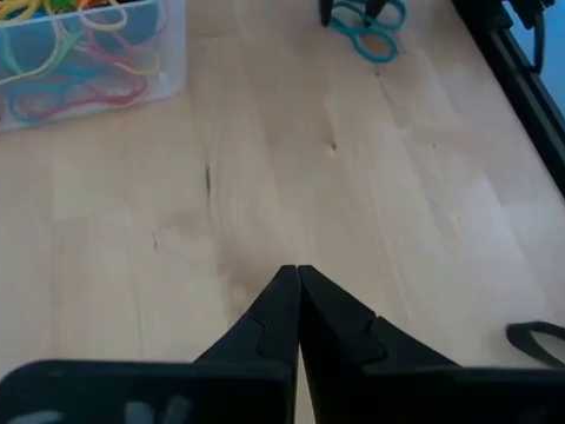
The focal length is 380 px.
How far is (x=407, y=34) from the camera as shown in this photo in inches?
12.33

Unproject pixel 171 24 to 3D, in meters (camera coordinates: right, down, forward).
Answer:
(-0.062, -0.105, 0.208)

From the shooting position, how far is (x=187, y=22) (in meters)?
0.295

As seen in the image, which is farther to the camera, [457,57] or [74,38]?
[457,57]

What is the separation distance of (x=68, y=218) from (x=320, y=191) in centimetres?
15.7

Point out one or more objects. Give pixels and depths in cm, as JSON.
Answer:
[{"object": "bin", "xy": [47, 59], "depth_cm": 20.1}]

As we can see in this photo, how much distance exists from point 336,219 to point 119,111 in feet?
0.539

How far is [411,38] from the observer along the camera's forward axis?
31.2 centimetres

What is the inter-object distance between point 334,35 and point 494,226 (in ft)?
0.598

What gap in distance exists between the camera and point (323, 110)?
0.897ft

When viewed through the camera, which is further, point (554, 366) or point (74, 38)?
point (554, 366)

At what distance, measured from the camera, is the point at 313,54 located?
0.965 feet

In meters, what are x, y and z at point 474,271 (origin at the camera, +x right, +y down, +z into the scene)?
(0.114, 0.036, 0.237)

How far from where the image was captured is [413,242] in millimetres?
240

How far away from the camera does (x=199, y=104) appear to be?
265 mm

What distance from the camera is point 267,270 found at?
22.2 cm

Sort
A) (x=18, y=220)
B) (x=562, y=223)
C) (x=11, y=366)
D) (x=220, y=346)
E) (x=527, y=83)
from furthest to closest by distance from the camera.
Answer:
(x=527, y=83)
(x=562, y=223)
(x=18, y=220)
(x=11, y=366)
(x=220, y=346)

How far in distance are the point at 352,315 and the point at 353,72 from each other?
253mm
